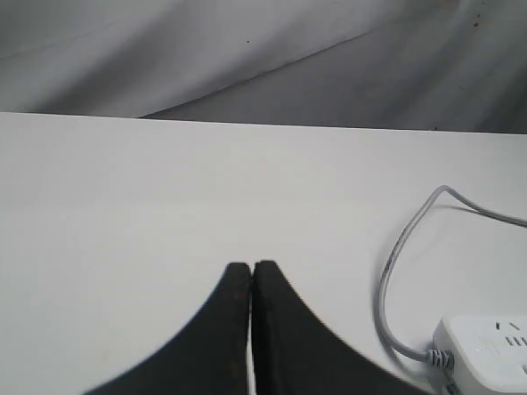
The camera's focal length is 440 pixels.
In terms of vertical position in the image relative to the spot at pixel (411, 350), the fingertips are further up.
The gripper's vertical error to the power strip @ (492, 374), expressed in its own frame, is 143 millimeters down.
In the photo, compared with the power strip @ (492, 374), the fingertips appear higher.
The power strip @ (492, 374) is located 251 millimeters from the end effector's fingertips.
